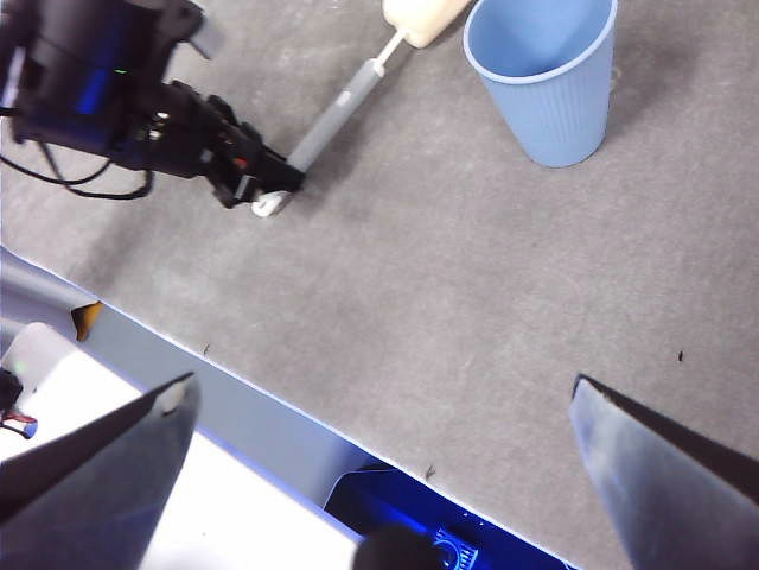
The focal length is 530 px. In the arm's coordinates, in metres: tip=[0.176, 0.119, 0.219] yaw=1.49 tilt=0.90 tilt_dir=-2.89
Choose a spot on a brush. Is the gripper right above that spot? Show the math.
Brush: pixel (338, 113)
Going straight down, the gripper lands at: (522, 482)
Gap right in the picture ≈ -0.124 m
Gap up in the picture ≈ 0.302 m
Picture right, in the arm's axes = (cos(yaw), sin(yaw)) = (cos(1.49), sin(1.49)) = (0.081, 0.997)
Picture up, in the arm's axes = (-sin(yaw), cos(yaw)) = (-0.997, 0.081)
Move = gap right × picture right + gap up × picture up = -0.124 × (0.081, 0.997) + 0.302 × (-0.997, 0.081) = (-0.311, -0.099) m
Goal = tip + move = (0.176, 0.119) + (-0.311, -0.099) = (-0.135, 0.020) m
Length of the move = √((-0.311)² + (-0.099)²) = 0.326 m
Lined up (within 0.02 m)? 0.326 ≥ 0.02, so no
